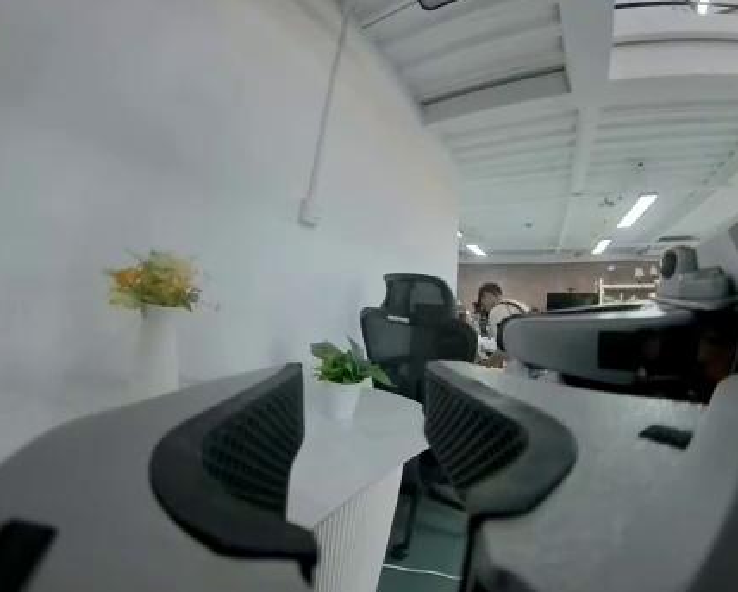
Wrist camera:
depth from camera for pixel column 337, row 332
Approx. 44.9 inches
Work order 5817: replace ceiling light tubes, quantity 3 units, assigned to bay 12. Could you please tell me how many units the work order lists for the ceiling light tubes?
The work order lists 3 units of ceiling light tubes.
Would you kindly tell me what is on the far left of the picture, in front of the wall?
It is a white vase holding yellow and orange flowers.
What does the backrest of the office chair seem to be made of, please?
Black mesh, probably with a plastic frame
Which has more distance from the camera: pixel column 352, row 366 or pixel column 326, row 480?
Pixel column 352, row 366
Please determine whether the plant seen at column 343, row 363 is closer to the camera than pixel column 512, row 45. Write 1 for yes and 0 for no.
1
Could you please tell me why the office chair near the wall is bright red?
The office chair near the wall is actually black, not bright red.
